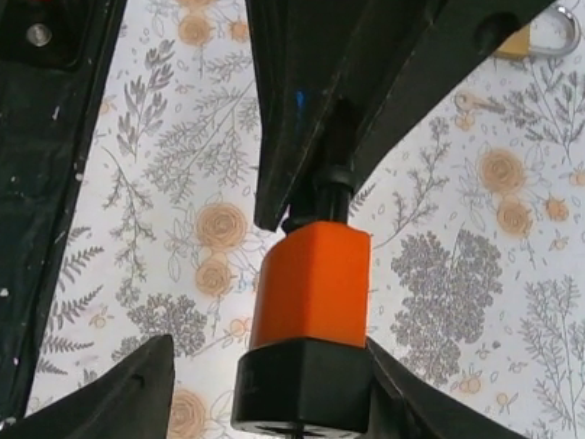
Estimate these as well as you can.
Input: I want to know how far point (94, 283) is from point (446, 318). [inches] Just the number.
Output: 10.7
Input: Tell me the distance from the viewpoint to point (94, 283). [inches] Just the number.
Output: 16.5
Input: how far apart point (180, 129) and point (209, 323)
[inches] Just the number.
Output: 6.3
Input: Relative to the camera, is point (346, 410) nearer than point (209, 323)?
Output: Yes.
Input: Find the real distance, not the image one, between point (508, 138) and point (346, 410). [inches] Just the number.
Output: 17.4
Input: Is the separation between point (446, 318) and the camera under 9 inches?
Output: No.
